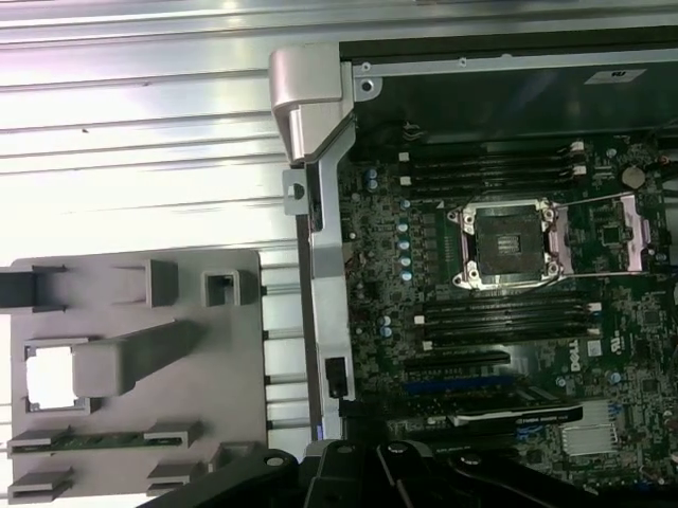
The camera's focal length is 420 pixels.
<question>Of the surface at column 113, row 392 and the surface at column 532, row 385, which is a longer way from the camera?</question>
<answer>surface at column 532, row 385</answer>
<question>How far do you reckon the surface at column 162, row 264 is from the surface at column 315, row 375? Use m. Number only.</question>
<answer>0.158</answer>
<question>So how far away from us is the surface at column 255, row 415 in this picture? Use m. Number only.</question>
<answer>0.364</answer>
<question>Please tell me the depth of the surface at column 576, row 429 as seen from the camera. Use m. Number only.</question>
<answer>0.351</answer>
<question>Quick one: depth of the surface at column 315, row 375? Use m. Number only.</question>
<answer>0.354</answer>
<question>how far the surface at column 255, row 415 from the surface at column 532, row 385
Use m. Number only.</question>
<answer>0.232</answer>
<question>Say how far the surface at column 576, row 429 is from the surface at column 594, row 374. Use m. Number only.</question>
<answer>0.049</answer>
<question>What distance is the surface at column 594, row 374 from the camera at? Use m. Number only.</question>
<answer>0.359</answer>
